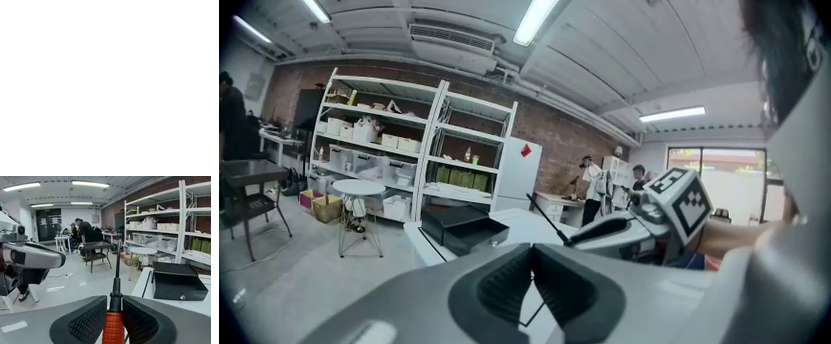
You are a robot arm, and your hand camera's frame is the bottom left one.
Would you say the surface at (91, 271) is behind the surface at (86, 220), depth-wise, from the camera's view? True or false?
False.

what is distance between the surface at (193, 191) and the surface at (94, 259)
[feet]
About 8.9ft.

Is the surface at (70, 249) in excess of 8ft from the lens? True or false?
True.

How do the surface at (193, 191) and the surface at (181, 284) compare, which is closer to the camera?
The surface at (181, 284).

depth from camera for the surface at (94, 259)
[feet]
About 7.7ft.

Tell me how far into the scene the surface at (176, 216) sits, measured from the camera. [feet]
About 6.0ft.

